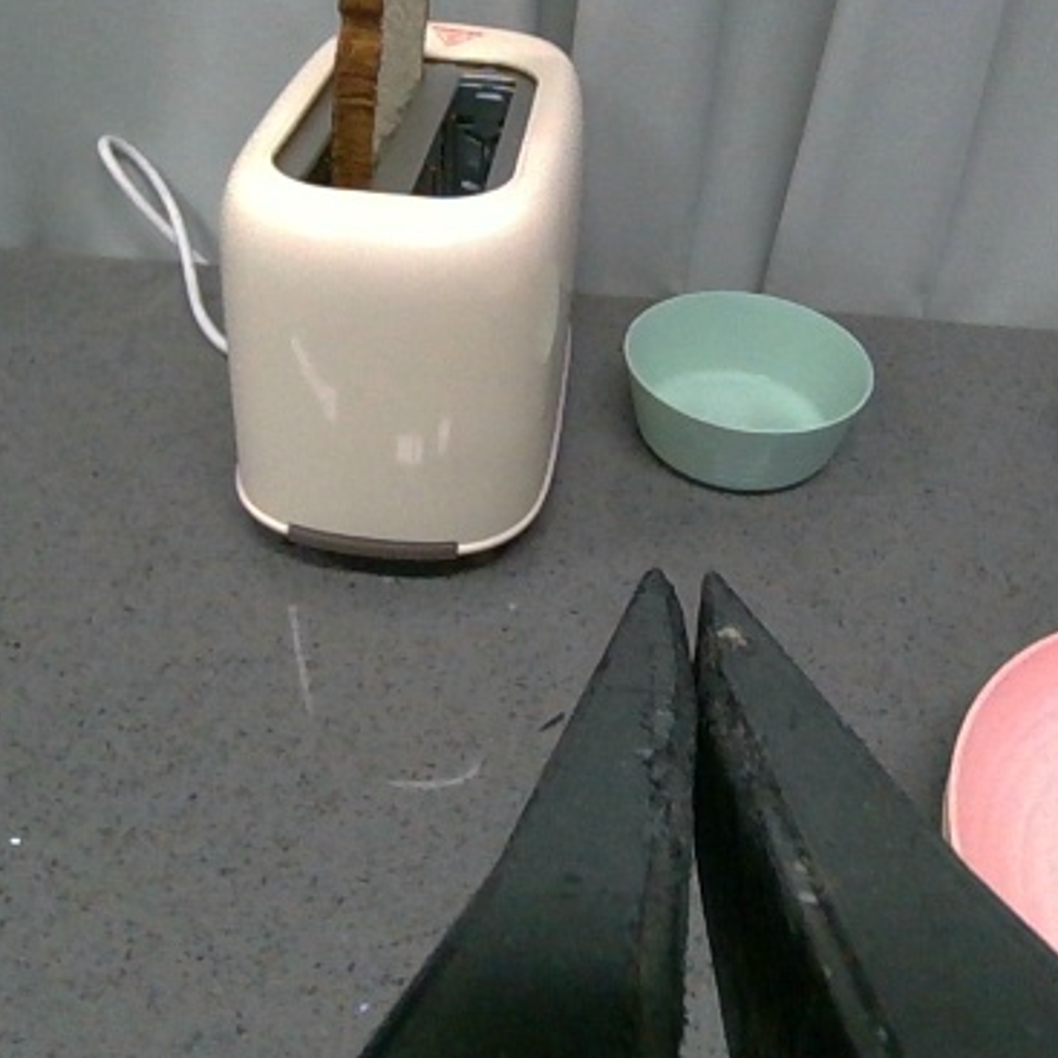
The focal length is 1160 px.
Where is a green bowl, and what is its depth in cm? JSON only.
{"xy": [750, 387], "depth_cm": 60.4}
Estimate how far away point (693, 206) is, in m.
0.65
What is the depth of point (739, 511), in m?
0.53
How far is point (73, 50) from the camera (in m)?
0.63
